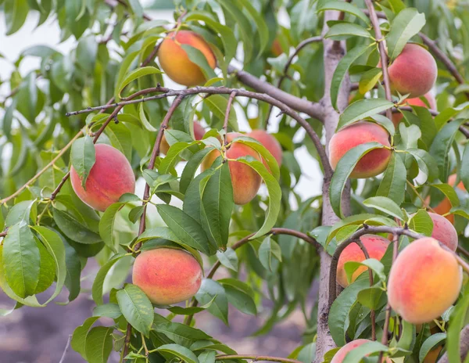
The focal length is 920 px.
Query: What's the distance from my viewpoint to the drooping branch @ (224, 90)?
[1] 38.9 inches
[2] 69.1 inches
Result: 1
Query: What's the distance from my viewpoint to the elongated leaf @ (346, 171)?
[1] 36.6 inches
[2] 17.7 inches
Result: 1
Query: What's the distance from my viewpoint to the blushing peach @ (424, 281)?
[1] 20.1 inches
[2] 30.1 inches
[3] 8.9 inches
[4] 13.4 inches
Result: 2
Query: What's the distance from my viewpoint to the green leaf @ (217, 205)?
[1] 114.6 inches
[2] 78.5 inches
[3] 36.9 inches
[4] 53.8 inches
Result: 3
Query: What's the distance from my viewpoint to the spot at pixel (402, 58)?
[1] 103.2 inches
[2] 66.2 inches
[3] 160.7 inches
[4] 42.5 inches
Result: 4
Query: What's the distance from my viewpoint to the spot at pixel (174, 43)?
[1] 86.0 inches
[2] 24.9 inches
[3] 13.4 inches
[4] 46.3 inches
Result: 4
